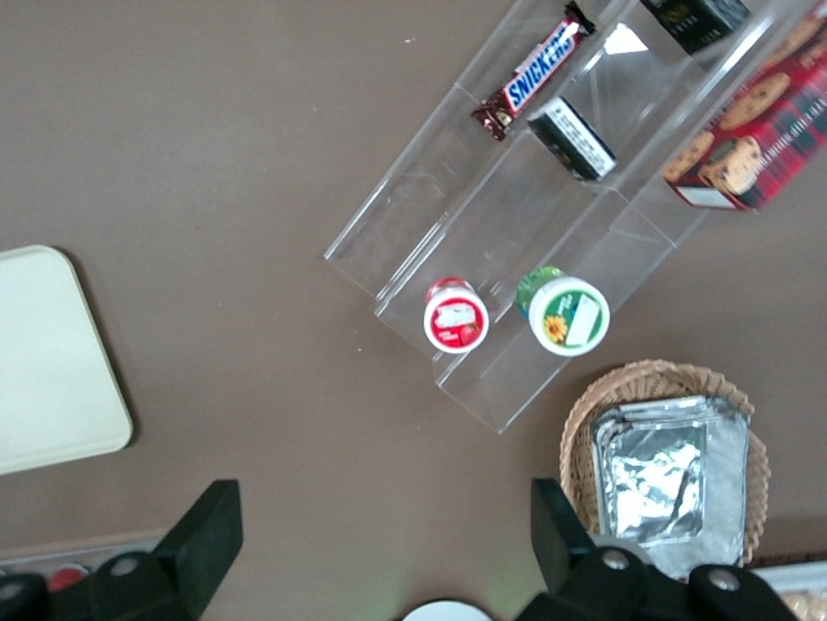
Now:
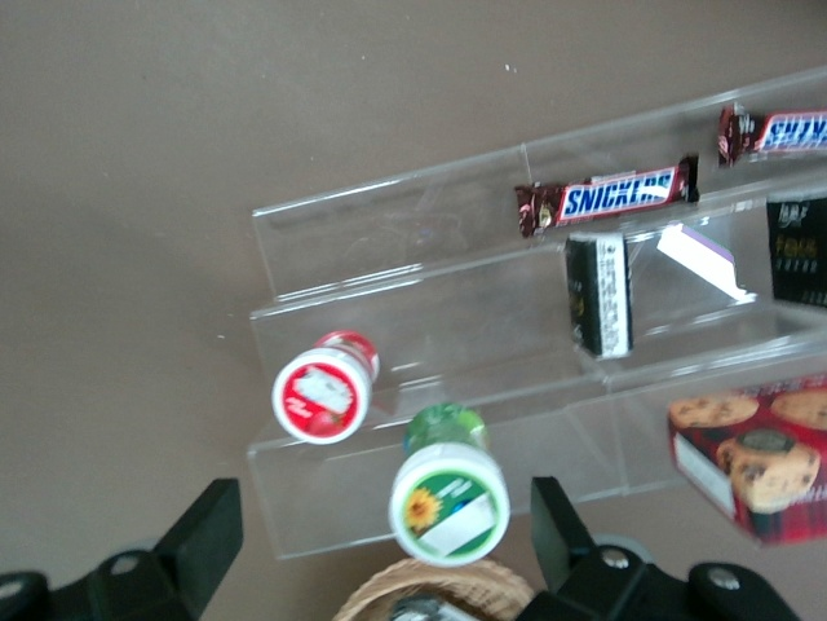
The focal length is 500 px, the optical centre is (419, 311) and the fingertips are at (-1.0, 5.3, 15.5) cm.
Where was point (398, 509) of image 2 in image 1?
[543, 336]
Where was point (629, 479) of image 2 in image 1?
[671, 236]
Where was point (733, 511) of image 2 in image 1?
[732, 204]
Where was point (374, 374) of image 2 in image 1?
[473, 290]
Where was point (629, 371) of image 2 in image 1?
[624, 172]
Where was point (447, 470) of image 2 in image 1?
[553, 297]
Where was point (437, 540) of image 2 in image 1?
[575, 338]
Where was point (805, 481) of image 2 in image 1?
[755, 156]
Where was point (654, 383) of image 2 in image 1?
[648, 167]
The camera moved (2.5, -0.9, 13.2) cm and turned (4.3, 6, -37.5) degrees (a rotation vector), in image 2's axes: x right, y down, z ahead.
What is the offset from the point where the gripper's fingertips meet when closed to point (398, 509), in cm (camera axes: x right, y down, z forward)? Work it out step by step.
Match in image 1: (543, 336)
Lens distortion: small
Corrected for the turn = (543, 336) rotated by (-4.3, -6, 37.5) degrees = (441, 424)
Disparity in y = 424 - 509 = -85 px
Pixels from centre = 424 - 311 = 113 px
Depth = (focal length * move down - pixels from centre * move ahead) / disparity = (500 * (-0.9) - 113 * 13.2) / (-85) = (-450 - 1491.6) / (-85) = -1941.6 / (-85) = 22.8 cm
Right of the camera = (x - centre x) * depth / focal length = (398 - 419) * 22.8 / 500 = -1.0 cm
Down from the camera = (y - centre y) * depth / focal length = (509 - 311) * 22.8 / 500 = 9.0 cm
Offset = (right, down, depth) - fingertips = (-1.0, 9.0, 22.8) - (-1.0, 5.3, 15.5) = (0.0, 3.7, 7.3) cm
If I closed now, would that point be between the fingertips? no
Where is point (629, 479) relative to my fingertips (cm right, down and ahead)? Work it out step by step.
Match in image 1: (671, 236)
Lens distortion: small
Corrected for the turn = (671, 236) rotated by (-4.3, -6, 37.5) degrees = (595, 419)
Disparity in y = 419 - 479 = -60 px
Pixels from centre = 419 - 311 = 108 px
Depth = (focal length * move down - pixels from centre * move ahead) / disparity = (500 * (-0.9) - 108 * 13.2) / (-60) = (-450 - 1425.6) / (-60) = -1875.6 / (-60) = 31.3 cm
Right of the camera ≈ 13.3 cm
Down from the camera ≈ 10.6 cm
Offset = (right, down, depth) - fingertips = (13.3, 10.6, 31.3) - (-1.0, 5.3, 15.5) = (14.3, 5.3, 15.8) cm
If I closed now, would that point be between the fingertips? no
